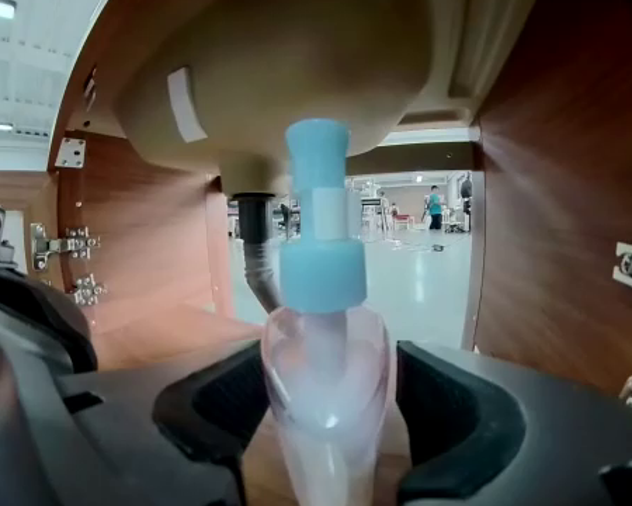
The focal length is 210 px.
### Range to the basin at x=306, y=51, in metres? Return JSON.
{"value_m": 0.098}

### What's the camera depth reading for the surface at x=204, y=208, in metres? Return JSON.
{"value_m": 0.453}

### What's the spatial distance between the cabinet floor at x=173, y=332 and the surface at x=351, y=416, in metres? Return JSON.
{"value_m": 0.342}

